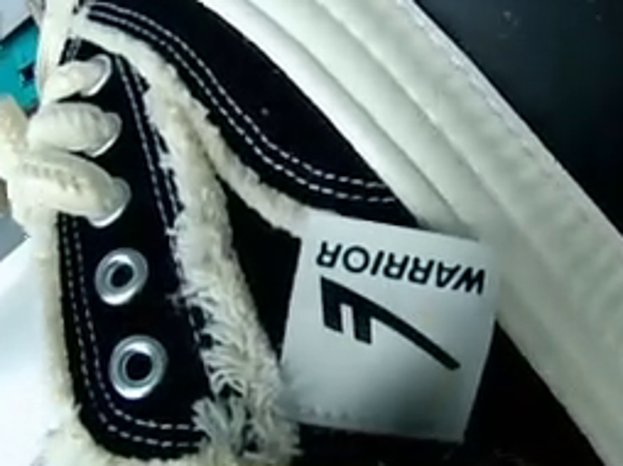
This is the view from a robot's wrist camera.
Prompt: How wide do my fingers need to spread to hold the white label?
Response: 1.3 inches

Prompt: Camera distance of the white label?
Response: 3.2 inches

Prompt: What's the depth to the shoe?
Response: 3.6 inches

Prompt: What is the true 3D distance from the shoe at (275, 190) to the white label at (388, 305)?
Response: 1.2 inches

